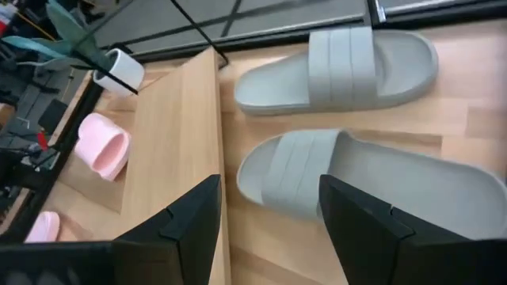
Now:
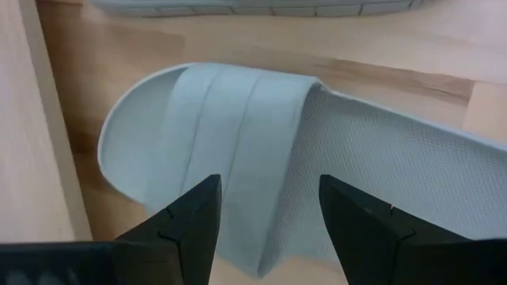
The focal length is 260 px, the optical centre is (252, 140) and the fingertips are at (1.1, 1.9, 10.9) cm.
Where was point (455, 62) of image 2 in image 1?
[430, 127]
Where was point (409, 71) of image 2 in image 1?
[405, 133]
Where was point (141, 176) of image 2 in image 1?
[257, 188]
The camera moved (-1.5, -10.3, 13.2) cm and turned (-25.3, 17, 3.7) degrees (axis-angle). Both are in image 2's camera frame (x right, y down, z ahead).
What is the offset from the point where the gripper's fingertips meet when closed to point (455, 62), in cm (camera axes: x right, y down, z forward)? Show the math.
Same point in image 1: (430, 127)
Lens distortion: small
With the camera's turn undone = (430, 127) rotated by (25.3, -17, -3.7) degrees = (343, 2)
Disparity in x = 343 - 455 = -112 px
Pixels from centre = 343 - 252 = 91 px
Depth = (focal length * move right - pixels from centre * move ahead) / disparity = (260 * (-1.5) - 91 * 13.2) / (-112) = (-390 - 1201.2) / (-112) = -1591.2 / (-112) = 14.2 cm
Right of the camera: about 11.3 cm
Down from the camera: about -4.4 cm
Offset = (right, down, depth) - fingertips = (11.3, -4.4, 14.2) - (1.1, 1.9, 10.9) = (10.2, -6.3, 3.3) cm
Is that point where the fingertips would close? no
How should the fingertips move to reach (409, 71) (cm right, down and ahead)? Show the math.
Same point in image 1: (405, 133)
Lens distortion: small
With the camera's turn undone = (405, 133) rotated by (25.3, -17, -3.7) degrees = (320, 9)
Disparity in x = 320 - 409 = -89 px
Pixels from centre = 320 - 252 = 68 px
Depth = (focal length * move right - pixels from centre * move ahead) / disparity = (260 * (-1.5) - 68 * 13.2) / (-89) = (-390 - 897.6) / (-89) = -1287.6 / (-89) = 14.5 cm
Right of the camera: about 8.9 cm
Down from the camera: about -3.9 cm
Offset = (right, down, depth) - fingertips = (8.9, -3.9, 14.5) - (1.1, 1.9, 10.9) = (7.8, -5.8, 3.6) cm
Is that point where the fingertips would close? no
